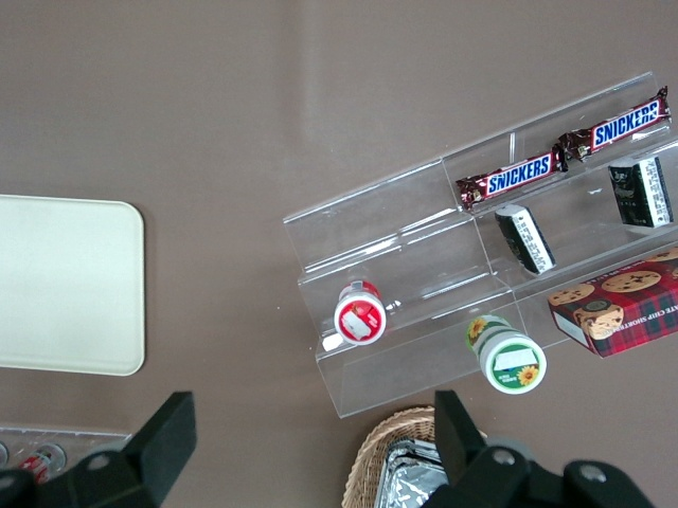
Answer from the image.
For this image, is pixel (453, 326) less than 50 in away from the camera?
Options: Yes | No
Yes
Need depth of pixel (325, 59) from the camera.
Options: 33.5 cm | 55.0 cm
55.0 cm
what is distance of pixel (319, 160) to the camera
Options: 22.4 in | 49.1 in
22.4 in
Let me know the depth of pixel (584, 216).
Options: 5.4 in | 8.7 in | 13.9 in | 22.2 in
22.2 in
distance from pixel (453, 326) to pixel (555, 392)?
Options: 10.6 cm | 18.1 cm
18.1 cm
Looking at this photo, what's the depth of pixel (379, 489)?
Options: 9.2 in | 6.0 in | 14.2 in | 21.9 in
21.9 in
